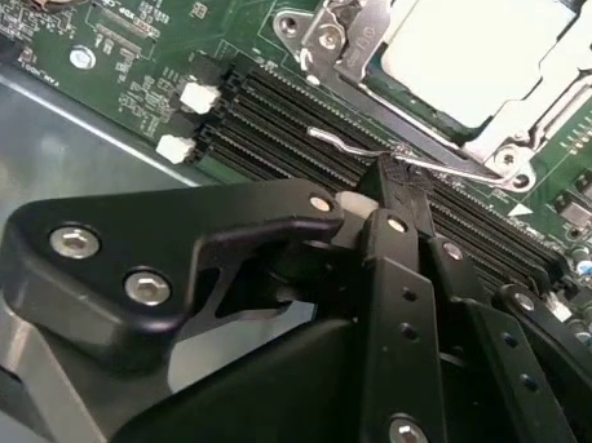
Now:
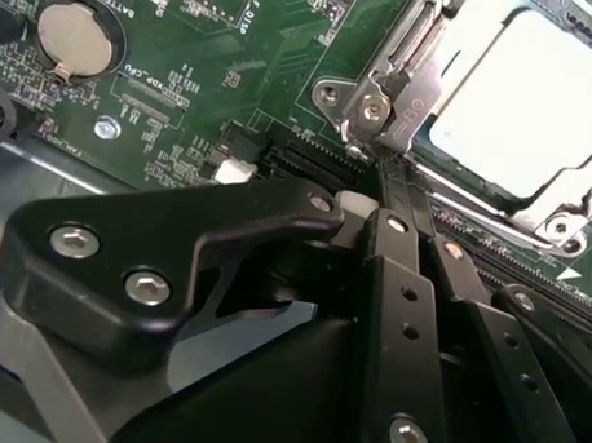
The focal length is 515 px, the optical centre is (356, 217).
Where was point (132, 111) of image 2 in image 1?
[106, 41]
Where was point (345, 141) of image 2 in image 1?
[304, 70]
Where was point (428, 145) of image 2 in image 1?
[381, 75]
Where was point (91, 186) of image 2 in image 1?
[69, 115]
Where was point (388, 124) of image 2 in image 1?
[343, 52]
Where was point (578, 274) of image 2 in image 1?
[529, 210]
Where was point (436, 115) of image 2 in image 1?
[387, 43]
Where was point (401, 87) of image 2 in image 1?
[353, 15]
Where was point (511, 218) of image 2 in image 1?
[461, 150]
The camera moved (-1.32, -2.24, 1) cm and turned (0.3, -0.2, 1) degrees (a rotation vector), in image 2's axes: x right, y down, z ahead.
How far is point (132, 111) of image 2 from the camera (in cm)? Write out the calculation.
In image 1: (106, 41)
Lens distortion: small
With the camera's turn undone = (106, 41) rotated by (-0.3, 0.2, -1) degrees = (106, 49)
Shift in y = 49 - 111 = -62 px
Pixels from centre = 49 - 217 = -168 px
Depth = (focal length * move down - pixels from centre * move ahead) / shift = (515 * (-2.24) - (-168) * 1) / (-62) = (-1153.6 - (-168)) / (-62) = -985.6 / (-62) = 15.9 cm
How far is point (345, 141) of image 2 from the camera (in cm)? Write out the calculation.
In image 1: (304, 70)
Lens distortion: small
With the camera's turn undone = (304, 70) rotated by (-0.3, 0.2, -1) degrees = (303, 74)
Shift in y = 74 - 141 = -67 px
Pixels from centre = 74 - 217 = -143 px
Depth = (focal length * move down - pixels from centre * move ahead) / shift = (515 * (-2.24) - (-143) * 1) / (-67) = (-1153.6 - (-143)) / (-67) = -1010.6 / (-67) = 15.1 cm
